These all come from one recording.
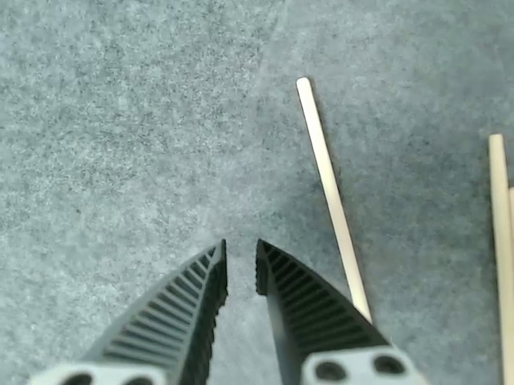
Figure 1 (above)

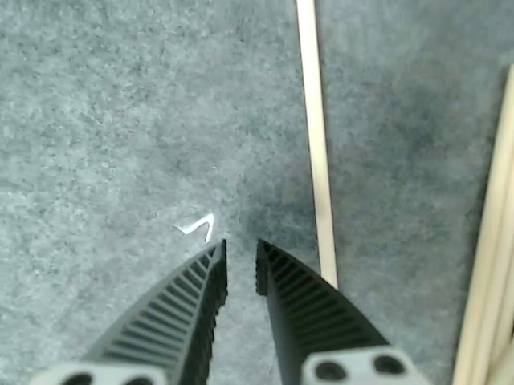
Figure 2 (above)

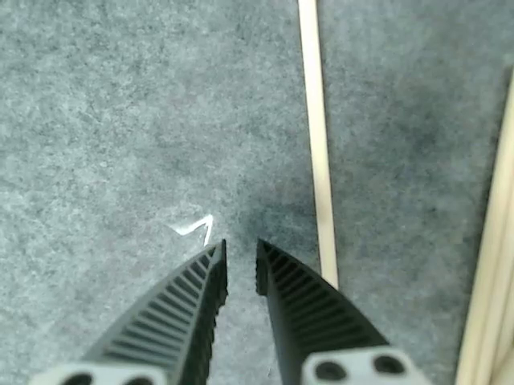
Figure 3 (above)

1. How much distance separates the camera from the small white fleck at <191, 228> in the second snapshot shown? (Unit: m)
0.140m
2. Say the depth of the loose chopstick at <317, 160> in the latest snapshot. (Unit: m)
0.128m
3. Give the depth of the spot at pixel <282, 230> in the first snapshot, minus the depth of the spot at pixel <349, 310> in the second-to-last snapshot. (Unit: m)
0.076m
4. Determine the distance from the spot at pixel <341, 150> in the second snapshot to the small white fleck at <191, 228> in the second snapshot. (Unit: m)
0.063m
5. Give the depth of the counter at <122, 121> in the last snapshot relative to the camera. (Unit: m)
0.132m
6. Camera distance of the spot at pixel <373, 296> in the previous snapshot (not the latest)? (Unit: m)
0.142m
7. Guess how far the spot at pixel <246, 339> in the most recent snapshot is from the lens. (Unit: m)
0.145m
